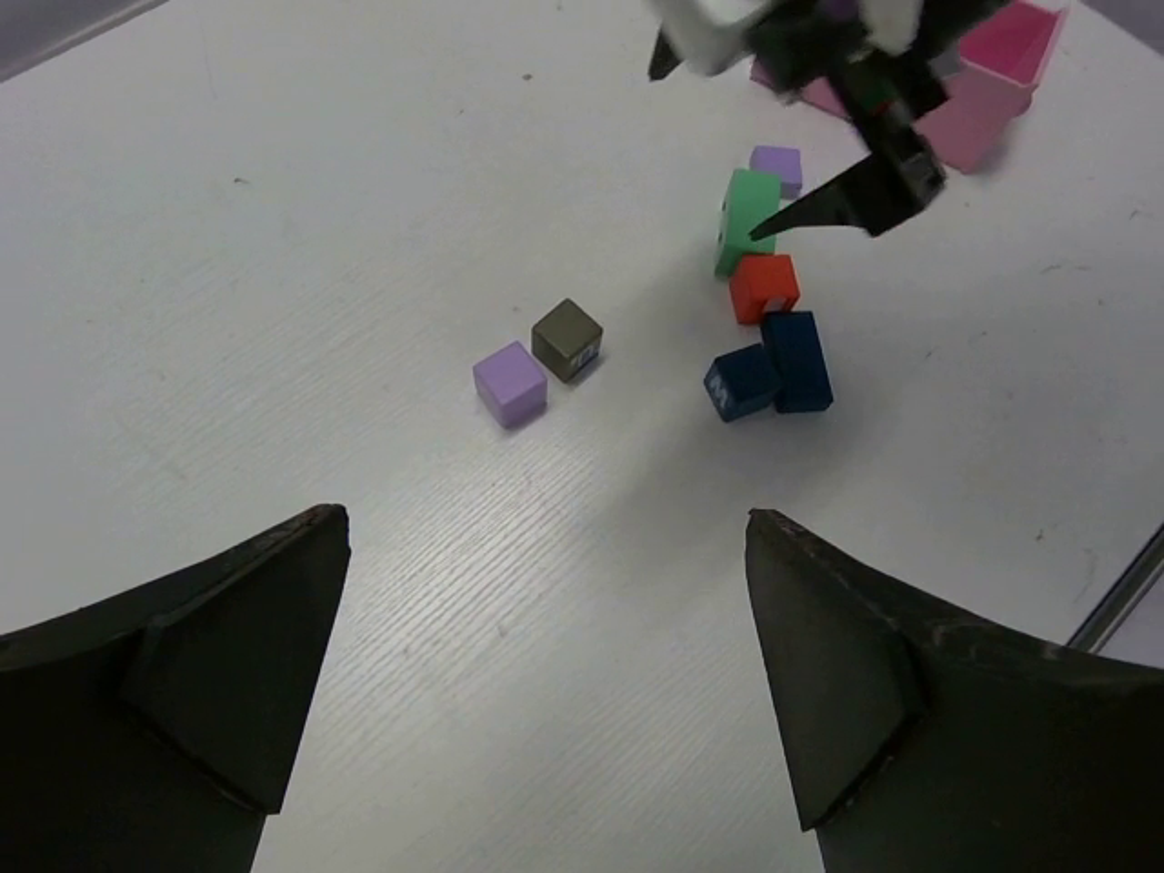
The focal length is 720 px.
If the camera pans left, does the pink tray at <1004, 55> leave the frame later or earlier than whatever is at the centre right now? Answer: earlier
On a slide of this picture viewed from its reverse side, which way from the green brick at <753, 191> is the light purple cube at <511, 381>, left or right? Answer: right
To avoid crossing, the arm entering from the image's right edge should take which object, the blue cube at <741, 382> or the light purple cube at <511, 381>? Answer: the blue cube
